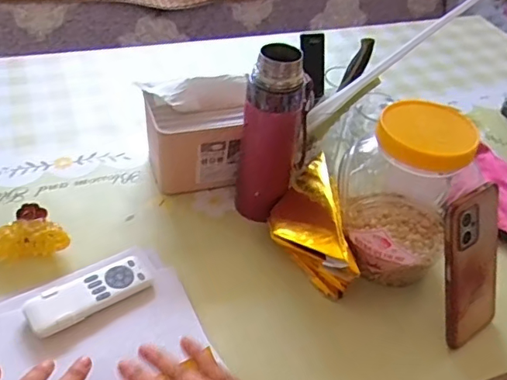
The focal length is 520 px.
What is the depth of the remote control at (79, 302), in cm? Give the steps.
Edge pixels: (28, 325), (146, 266)
Actual span parallel to the image plane ≈ 13.6 cm
Span in pixels = √((146 − 28)² + (325 − 266)²) = 132 px
Distance from the camera = focal length × actual span / span in pixels = 520 × 13.6 / 132 = 53.6 cm
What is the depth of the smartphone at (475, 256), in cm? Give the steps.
Edge pixels: (472, 191), (468, 341)
Actual span parallel to the image plane ≈ 14.9 cm
Span in pixels = √((472 − 468)² + (341 − 191)²) = 150 px
Distance from the camera = focal length × actual span / span in pixels = 520 × 14.9 / 150 = 51.7 cm
